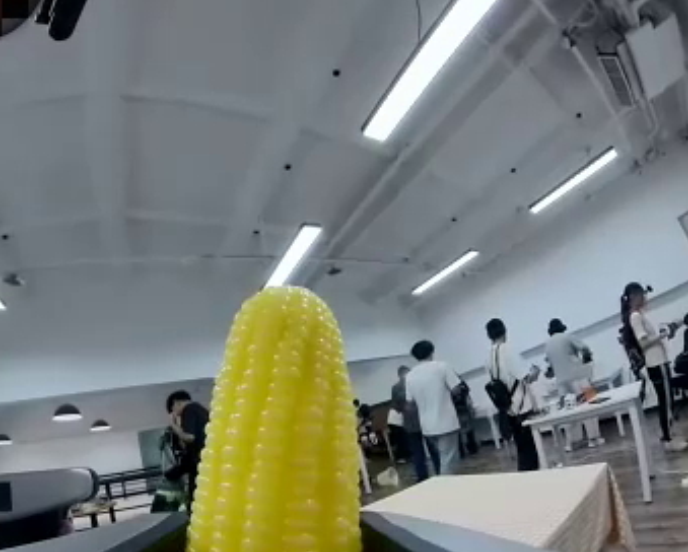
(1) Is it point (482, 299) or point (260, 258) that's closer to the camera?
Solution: point (260, 258)
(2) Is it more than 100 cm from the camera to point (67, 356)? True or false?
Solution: true
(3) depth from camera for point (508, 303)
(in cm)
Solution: 509 cm
